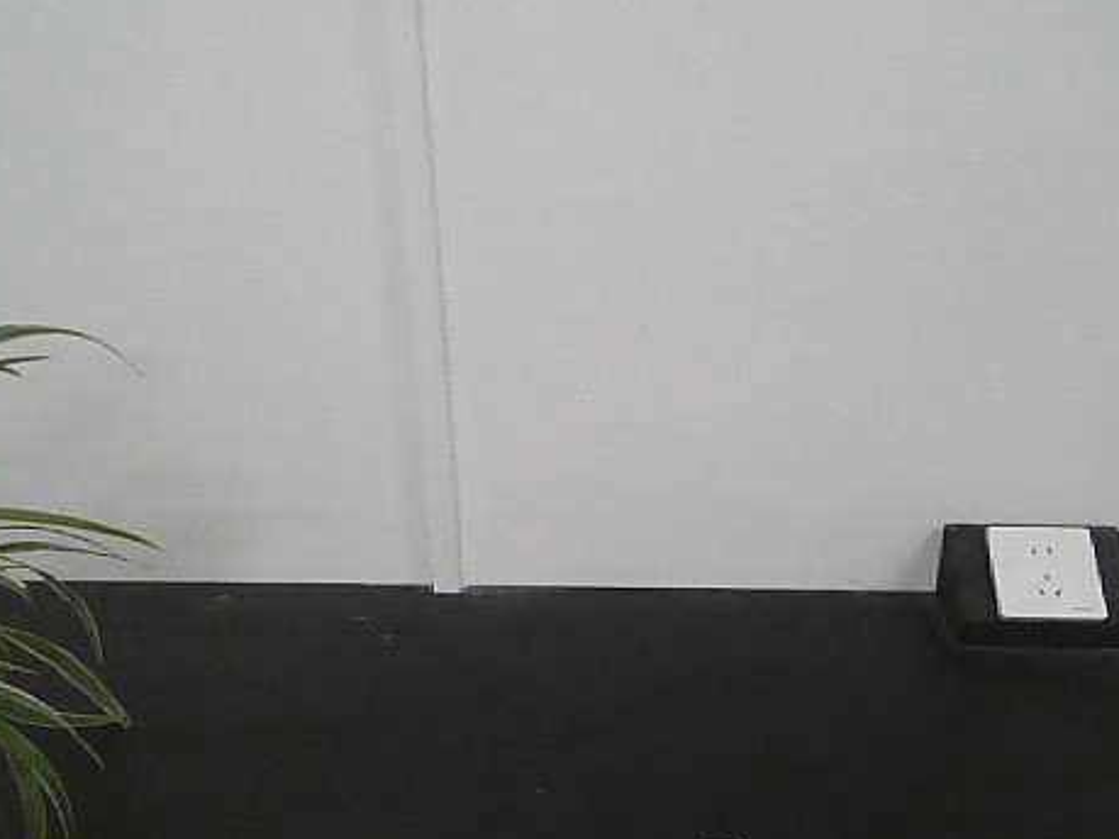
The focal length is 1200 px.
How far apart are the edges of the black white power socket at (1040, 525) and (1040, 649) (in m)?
0.11
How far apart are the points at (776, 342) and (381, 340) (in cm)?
32.2
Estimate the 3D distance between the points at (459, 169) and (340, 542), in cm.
34.5
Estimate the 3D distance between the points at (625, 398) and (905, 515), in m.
0.26
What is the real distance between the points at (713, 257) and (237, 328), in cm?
39.3
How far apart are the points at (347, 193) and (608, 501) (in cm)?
33.0
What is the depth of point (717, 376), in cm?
99.0
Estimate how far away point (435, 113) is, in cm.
90.4
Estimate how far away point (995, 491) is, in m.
1.02
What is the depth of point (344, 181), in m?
0.94
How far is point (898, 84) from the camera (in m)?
0.89
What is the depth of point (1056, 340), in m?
0.97
